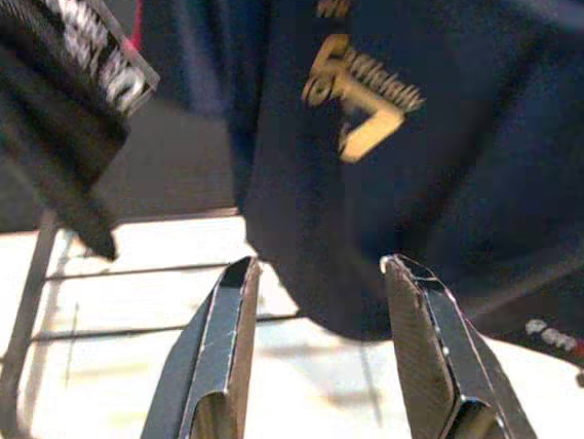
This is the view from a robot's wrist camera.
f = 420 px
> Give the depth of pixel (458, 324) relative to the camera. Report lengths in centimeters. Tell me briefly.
Approximately 8.0 centimeters.
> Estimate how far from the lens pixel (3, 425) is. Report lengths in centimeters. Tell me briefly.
67.4 centimeters.
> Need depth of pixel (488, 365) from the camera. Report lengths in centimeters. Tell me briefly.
About 7.3 centimeters from the camera.
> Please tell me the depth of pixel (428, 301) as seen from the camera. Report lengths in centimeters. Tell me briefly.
Its depth is about 8.5 centimeters.
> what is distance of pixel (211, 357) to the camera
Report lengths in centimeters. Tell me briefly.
Its depth is about 7.3 centimeters.
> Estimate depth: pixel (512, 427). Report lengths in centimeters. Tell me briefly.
6.3 centimeters from the camera.
